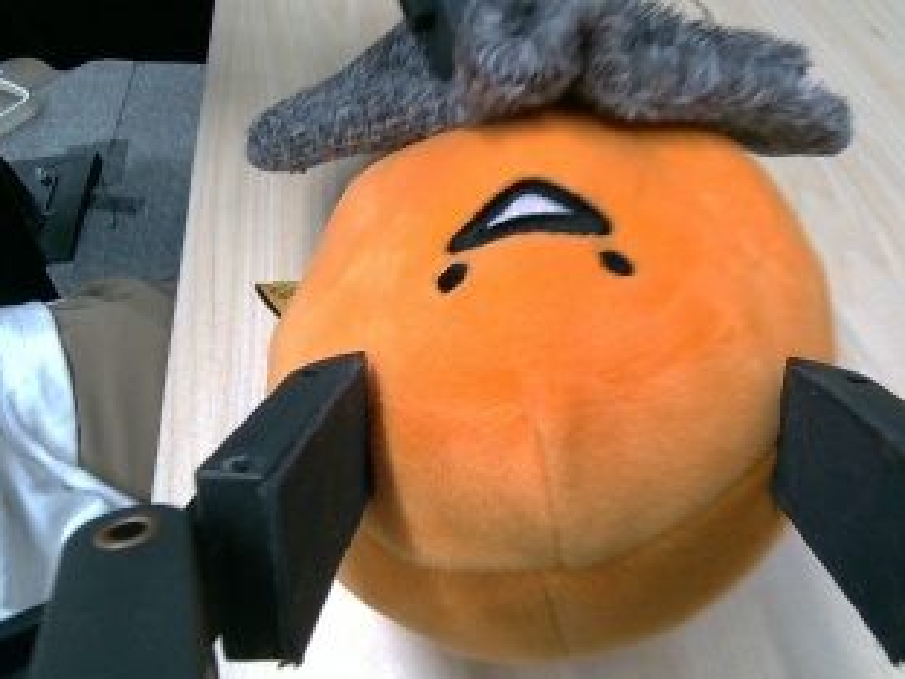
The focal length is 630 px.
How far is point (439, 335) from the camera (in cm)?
9.3
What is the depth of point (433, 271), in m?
0.101
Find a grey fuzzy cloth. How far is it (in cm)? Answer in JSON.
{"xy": [616, 56], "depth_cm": 12.7}
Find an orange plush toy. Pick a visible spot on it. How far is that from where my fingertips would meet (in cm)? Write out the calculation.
Where the fingertips would meet: at (559, 385), depth ~ 11.2 cm
Orange plush toy: at (564, 271), depth ~ 11.4 cm
Ahead = object depth - fingertip depth = 11.4 - 11.2 = 0.2 cm
Right of the fingertips ~ 0.1 cm
Down from the fingertips ~ -2.0 cm
Distance = sqrt(ahead**2 + right**2 + down**2) = sqrt(0.2**2 + 0.1**2 + (-2.0)**2) = 2.0 cm
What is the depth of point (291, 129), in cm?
16.9
